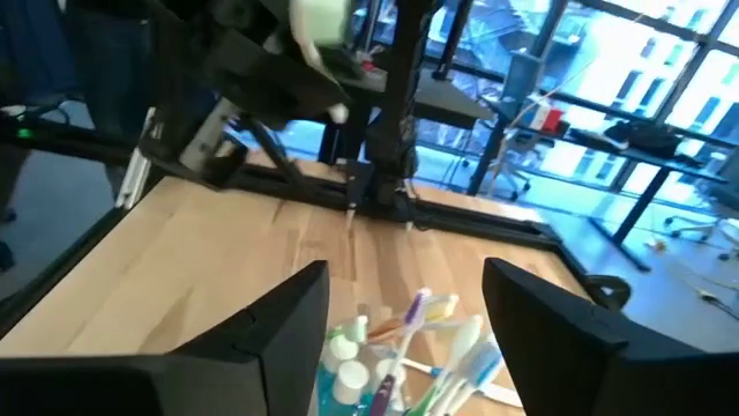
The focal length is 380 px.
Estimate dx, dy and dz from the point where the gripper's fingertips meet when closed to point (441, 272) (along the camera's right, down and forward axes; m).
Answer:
(0.089, 0.081, 0.467)

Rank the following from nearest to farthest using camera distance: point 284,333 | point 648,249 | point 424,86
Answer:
1. point 284,333
2. point 424,86
3. point 648,249

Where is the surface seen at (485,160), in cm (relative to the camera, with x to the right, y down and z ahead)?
(79.7, -35.0, 273.9)

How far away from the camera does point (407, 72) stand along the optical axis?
0.533 meters

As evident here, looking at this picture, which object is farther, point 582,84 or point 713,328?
point 582,84

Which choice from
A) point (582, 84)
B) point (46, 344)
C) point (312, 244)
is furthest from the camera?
point (582, 84)

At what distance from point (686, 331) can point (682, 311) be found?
24.0 cm

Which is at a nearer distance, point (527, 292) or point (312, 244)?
point (527, 292)

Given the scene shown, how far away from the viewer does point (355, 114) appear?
0.979 metres

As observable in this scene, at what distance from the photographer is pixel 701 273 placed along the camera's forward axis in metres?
3.034

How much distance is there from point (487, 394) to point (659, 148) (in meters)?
2.943

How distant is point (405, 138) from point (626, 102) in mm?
4148

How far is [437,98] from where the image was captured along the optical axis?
1.111m

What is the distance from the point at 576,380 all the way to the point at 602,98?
4.445 meters

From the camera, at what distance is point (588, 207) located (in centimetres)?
360.9

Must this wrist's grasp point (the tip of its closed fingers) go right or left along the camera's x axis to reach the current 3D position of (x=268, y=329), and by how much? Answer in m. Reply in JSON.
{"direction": "left", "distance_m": 0.029}

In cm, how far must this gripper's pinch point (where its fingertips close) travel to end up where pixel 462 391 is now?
15.4

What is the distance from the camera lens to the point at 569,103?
365.7 centimetres

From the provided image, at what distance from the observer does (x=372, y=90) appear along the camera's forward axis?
0.931m

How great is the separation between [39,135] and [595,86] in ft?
13.955

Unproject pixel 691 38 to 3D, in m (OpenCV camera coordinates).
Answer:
(3.003, -1.617, 3.535)

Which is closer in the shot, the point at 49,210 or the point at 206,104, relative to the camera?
the point at 206,104

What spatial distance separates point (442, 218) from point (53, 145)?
64.5cm

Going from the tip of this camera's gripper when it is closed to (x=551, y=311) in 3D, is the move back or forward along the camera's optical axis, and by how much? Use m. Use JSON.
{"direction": "back", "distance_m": 0.037}

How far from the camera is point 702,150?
3.764 meters

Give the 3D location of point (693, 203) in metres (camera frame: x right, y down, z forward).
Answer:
(3.141, -0.038, 3.666)

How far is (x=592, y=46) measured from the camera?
351.8cm
